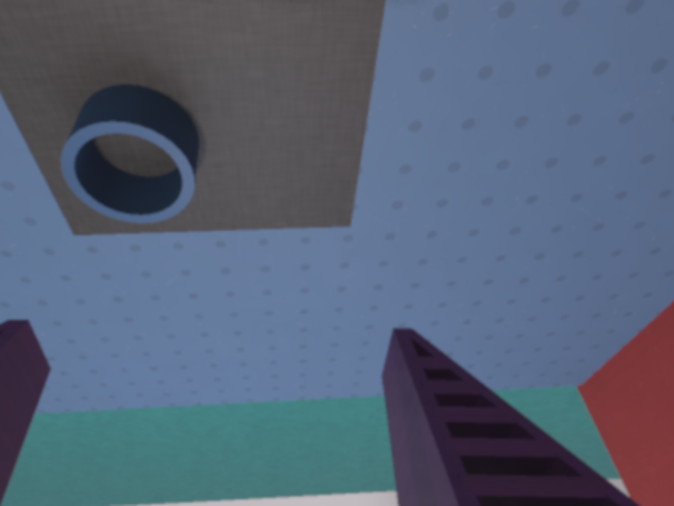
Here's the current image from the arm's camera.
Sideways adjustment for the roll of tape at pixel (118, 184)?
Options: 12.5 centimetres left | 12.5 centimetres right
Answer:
12.5 centimetres left
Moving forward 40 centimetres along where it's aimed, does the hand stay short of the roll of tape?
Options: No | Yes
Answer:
No
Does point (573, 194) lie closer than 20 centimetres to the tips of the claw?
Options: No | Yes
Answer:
No
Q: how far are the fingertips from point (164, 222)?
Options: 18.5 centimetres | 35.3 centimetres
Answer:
35.3 centimetres
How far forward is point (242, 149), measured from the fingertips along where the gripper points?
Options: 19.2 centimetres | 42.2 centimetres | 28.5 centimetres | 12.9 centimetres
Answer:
28.5 centimetres
